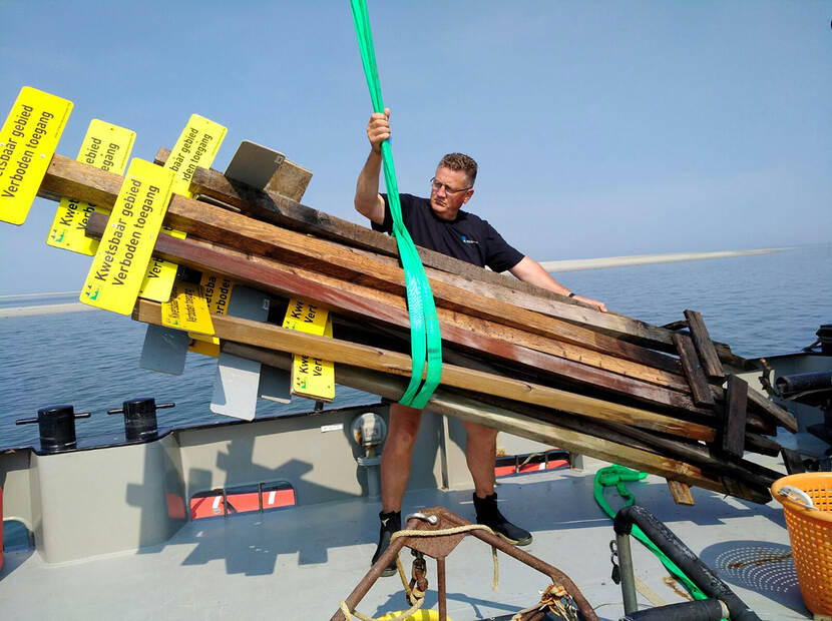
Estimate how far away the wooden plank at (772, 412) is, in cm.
377.3
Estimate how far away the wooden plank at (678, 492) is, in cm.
371.9
